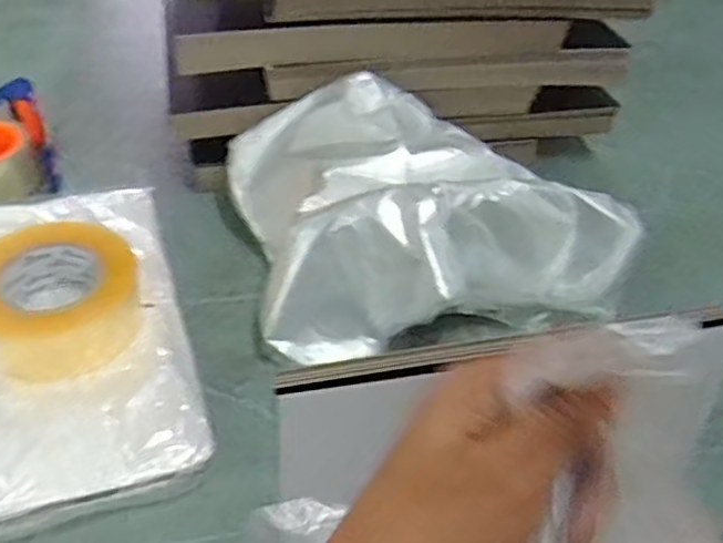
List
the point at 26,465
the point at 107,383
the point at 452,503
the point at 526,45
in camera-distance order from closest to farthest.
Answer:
the point at 452,503 < the point at 26,465 < the point at 107,383 < the point at 526,45

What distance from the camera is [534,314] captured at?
664 mm

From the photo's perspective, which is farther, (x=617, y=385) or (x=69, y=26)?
(x=69, y=26)

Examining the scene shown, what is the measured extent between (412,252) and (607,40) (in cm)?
41.4

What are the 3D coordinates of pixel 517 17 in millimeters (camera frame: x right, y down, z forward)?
(149, -243, 696)

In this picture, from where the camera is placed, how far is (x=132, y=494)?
49.3 cm

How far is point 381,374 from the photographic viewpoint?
0.34 metres

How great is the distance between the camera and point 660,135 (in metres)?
0.98

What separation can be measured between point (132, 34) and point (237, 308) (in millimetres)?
530

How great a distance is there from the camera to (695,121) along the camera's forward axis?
3.284 ft

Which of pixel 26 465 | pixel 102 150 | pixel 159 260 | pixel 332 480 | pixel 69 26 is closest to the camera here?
pixel 332 480

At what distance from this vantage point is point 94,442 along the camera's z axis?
510mm

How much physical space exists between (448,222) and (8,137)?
1.535 feet

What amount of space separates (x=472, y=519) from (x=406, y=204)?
387mm

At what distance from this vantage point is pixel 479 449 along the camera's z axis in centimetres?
21.0

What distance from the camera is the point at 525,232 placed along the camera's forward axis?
2.010 ft

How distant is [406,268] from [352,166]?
10.0cm

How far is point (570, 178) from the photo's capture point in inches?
36.30

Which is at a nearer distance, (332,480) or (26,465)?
(332,480)

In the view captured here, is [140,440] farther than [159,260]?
No

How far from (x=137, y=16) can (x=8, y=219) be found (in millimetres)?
457

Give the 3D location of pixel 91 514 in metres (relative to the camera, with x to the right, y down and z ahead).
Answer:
(-0.182, 0.164, 0.483)

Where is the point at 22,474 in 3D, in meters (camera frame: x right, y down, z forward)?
(-0.232, 0.139, 0.489)
